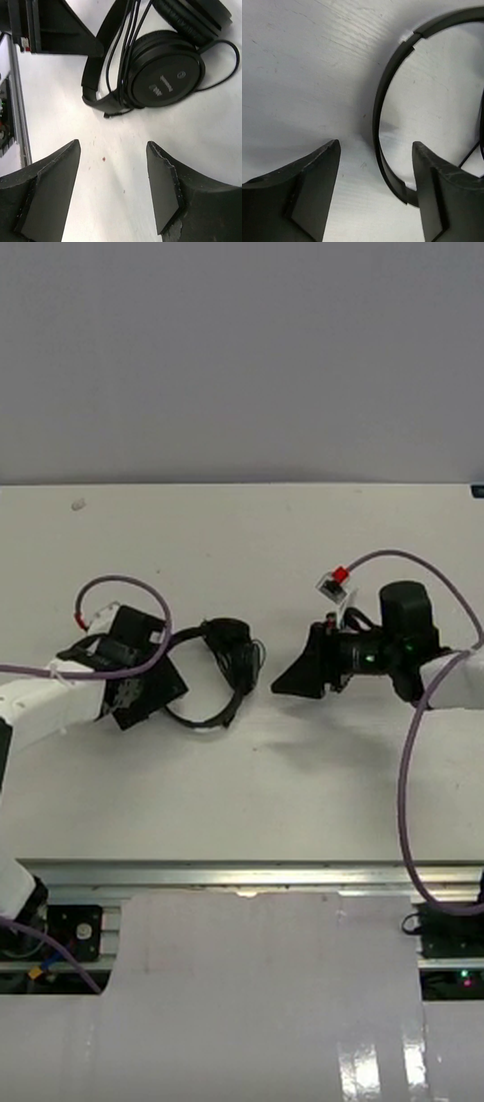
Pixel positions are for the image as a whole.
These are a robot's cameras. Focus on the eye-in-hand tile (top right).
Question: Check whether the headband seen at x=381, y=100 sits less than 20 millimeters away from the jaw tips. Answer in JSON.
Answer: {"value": false}

